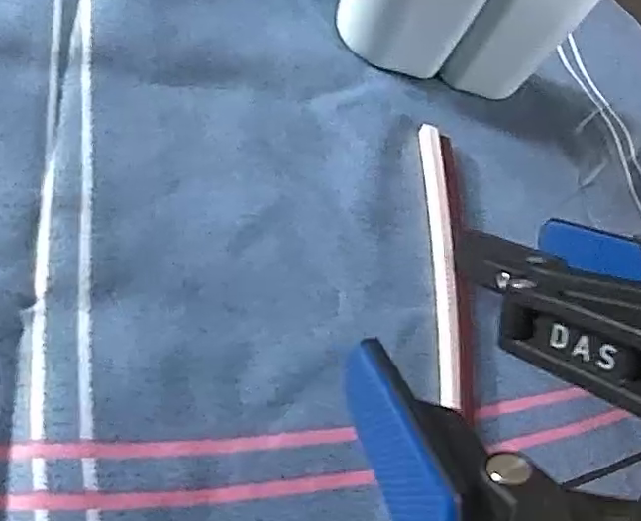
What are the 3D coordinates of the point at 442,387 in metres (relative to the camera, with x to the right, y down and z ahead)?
(0.044, 0.044, 0.207)

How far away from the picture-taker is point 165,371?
0.170 m

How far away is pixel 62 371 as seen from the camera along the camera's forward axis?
0.517ft

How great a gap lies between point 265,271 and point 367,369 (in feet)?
0.306

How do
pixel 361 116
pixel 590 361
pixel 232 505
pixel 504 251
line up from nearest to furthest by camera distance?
1. pixel 590 361
2. pixel 232 505
3. pixel 504 251
4. pixel 361 116

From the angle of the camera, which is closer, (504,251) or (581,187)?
(504,251)

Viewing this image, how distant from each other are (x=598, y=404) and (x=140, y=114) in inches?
8.67

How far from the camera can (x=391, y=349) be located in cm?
20.6

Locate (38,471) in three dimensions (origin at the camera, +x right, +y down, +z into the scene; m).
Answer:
(-0.070, 0.058, 0.140)

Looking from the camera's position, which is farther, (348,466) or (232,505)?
(348,466)

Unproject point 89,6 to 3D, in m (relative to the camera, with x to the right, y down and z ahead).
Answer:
(-0.099, -0.112, 0.237)

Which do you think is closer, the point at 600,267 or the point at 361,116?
the point at 600,267

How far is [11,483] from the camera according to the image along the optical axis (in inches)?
5.35

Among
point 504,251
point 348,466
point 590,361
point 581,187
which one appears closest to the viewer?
point 590,361

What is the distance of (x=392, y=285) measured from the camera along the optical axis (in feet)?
0.727

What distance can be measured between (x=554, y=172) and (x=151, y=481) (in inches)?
9.66

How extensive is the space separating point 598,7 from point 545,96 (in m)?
0.161

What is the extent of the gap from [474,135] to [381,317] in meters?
0.124

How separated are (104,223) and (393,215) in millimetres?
113

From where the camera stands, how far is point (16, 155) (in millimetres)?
186

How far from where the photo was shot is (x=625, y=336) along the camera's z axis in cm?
12.8

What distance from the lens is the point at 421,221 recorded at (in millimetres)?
246

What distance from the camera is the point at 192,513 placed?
152 mm
